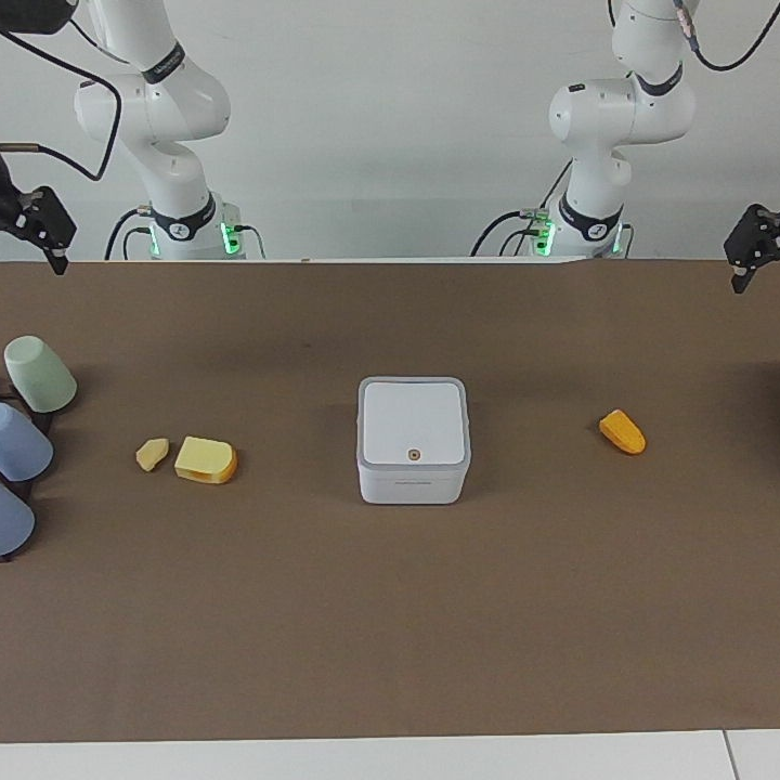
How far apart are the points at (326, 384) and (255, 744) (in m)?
0.522
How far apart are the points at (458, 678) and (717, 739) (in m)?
0.310
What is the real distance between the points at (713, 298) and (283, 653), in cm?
94.7
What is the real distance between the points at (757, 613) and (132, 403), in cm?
94.7
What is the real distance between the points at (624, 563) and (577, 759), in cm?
25.7
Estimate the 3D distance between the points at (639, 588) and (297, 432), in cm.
53.4
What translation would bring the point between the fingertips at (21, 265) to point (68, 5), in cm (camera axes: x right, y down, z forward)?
13.1, -18.8, -16.2
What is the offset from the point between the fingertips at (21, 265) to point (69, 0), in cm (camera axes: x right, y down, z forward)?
13.3, -19.1, -16.4
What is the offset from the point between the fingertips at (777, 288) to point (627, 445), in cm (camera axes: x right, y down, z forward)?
-6.6, 19.4, 27.8
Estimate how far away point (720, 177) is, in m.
1.875
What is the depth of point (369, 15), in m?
1.495
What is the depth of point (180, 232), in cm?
128.5
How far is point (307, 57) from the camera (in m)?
1.557
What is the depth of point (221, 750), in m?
0.771
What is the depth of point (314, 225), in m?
1.973
